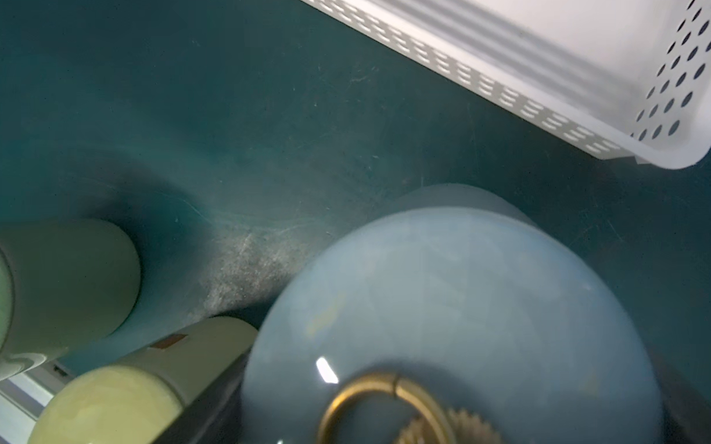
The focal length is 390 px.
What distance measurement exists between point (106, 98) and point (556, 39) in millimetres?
328

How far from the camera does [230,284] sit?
298 mm

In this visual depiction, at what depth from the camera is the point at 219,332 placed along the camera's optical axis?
0.270 meters

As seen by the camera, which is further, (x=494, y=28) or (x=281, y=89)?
(x=281, y=89)

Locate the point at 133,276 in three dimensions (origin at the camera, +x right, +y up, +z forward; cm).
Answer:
(-14.5, -3.0, 30.7)

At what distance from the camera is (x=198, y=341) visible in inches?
9.92

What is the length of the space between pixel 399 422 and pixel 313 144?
8.92 inches

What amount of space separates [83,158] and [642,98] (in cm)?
39.2

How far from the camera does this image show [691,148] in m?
0.154

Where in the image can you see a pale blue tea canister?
(451, 325)

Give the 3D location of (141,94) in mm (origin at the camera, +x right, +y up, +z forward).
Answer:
(-152, 90, 310)

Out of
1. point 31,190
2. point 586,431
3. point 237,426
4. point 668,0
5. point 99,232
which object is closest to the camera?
point 586,431

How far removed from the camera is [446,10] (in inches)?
9.88

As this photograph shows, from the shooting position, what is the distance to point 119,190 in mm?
315

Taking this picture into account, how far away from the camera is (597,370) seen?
6.7 cm

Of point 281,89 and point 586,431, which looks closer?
point 586,431

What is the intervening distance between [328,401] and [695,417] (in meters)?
0.065

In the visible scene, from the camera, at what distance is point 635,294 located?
232mm
